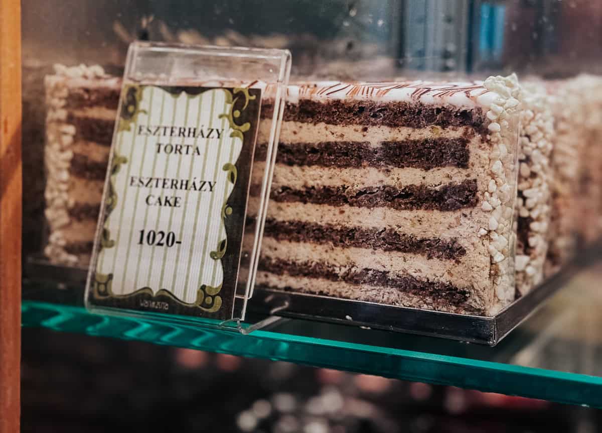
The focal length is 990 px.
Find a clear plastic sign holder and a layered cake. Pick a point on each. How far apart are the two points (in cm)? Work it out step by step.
Clear plastic sign holder: at (187, 184), depth ≈ 33.6 cm
Layered cake: at (396, 193), depth ≈ 32.6 cm
Gap across the image ≈ 7.0 cm
Depth gap = 33.6 - 32.6 = 1.0 cm
Distance = √(gap across the image² + depth gap²) = √(7.0² + 1.0²) = 7.1 cm
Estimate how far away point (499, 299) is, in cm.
32.3
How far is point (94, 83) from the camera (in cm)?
37.6
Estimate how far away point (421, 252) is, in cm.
32.4
